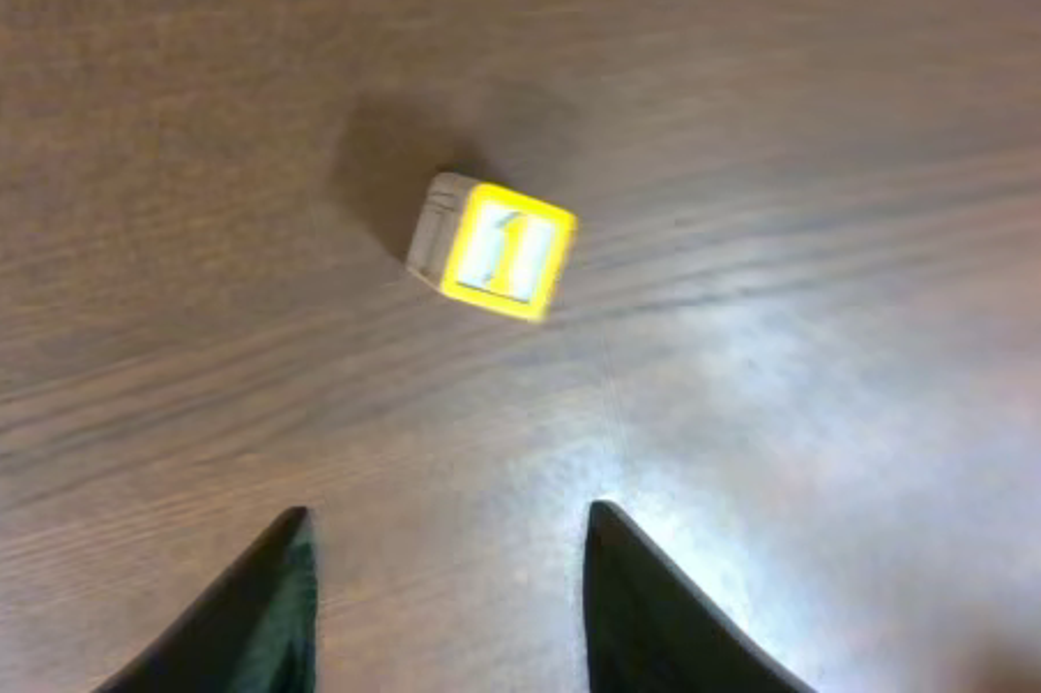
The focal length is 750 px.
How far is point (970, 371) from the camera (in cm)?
31.0
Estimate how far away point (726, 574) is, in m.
0.29
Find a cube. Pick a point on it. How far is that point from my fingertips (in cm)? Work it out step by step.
Where the fingertips would meet: pixel (449, 544), depth ≈ 9.5 cm
Cube: pixel (491, 235), depth ≈ 18.7 cm
Ahead = object depth - fingertip depth = 18.7 - 9.5 = 9.2 cm
Right of the fingertips ≈ 1.0 cm
Down from the fingertips ≈ -4.5 cm
Distance = √(ahead² + right² + down²) = √(9.2² + 1.0² + (-4.5)²) = 10.3 cm
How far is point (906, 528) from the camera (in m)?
0.32
